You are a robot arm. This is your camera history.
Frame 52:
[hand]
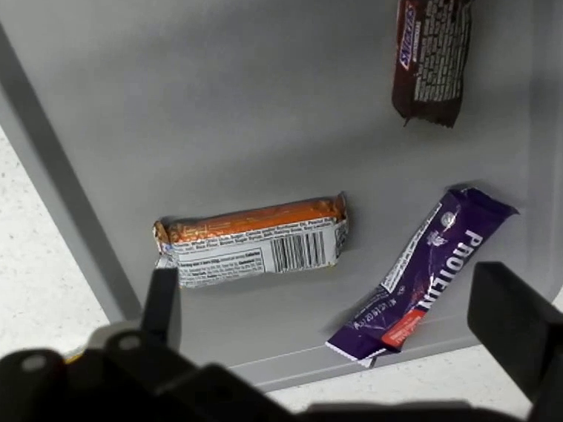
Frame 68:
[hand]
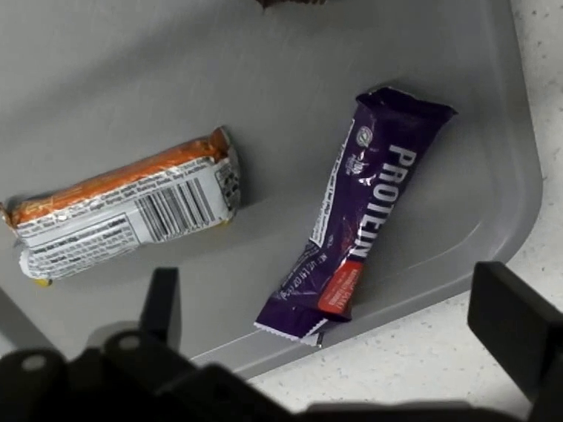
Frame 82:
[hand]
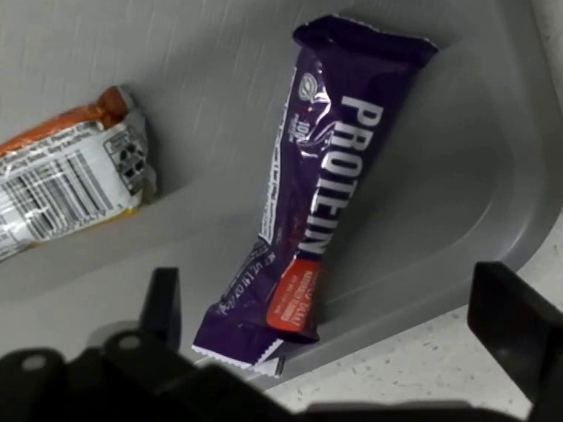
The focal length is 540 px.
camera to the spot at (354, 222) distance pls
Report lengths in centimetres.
23.4cm

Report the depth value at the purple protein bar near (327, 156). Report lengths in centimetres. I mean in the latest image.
19.1cm

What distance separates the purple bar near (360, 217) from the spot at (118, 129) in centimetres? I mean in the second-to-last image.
12.5cm

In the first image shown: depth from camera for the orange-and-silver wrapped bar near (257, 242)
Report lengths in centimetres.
32.4cm

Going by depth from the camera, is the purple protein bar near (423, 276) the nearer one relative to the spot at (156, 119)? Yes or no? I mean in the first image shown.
no

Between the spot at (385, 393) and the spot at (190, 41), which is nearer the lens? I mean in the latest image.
the spot at (190, 41)

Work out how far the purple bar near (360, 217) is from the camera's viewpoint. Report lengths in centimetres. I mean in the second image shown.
27.0cm

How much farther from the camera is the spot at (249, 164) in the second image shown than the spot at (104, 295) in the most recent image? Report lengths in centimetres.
3.8cm

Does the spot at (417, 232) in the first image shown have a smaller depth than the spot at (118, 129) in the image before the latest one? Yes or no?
no

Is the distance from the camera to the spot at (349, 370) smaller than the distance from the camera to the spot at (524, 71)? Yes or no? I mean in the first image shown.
no

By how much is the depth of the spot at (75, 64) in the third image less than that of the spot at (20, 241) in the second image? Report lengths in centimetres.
7.8cm

